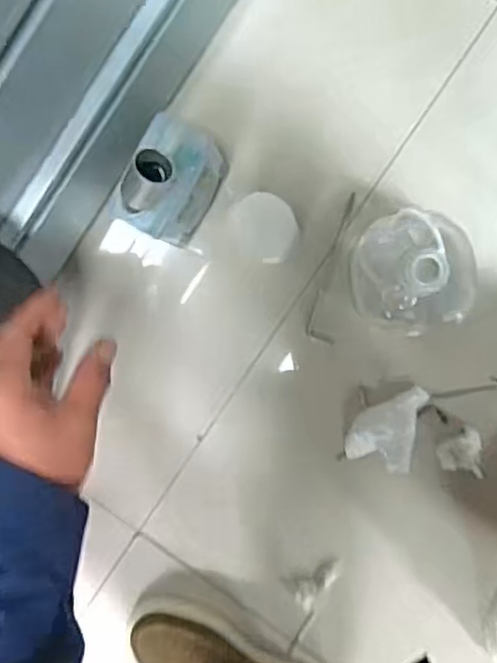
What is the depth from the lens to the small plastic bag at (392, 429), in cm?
81.6
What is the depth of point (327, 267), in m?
0.811
